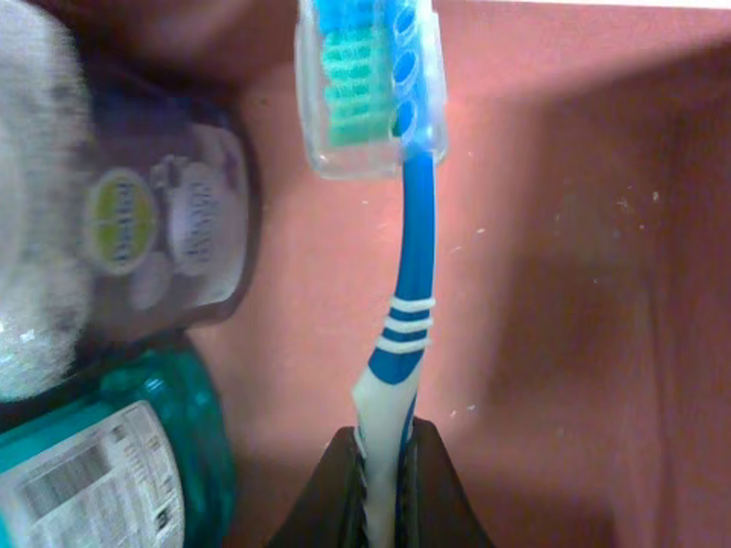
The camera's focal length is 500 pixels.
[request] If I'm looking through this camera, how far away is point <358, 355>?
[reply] Roughly 19.1 cm.
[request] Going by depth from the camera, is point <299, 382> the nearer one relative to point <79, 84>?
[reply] Nope.
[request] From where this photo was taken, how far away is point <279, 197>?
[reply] Roughly 19.2 cm.
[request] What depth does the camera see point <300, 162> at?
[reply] Roughly 19.0 cm.
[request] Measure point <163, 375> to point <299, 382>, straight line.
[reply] Roughly 5.1 cm.
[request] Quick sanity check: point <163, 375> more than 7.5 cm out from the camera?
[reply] Yep.
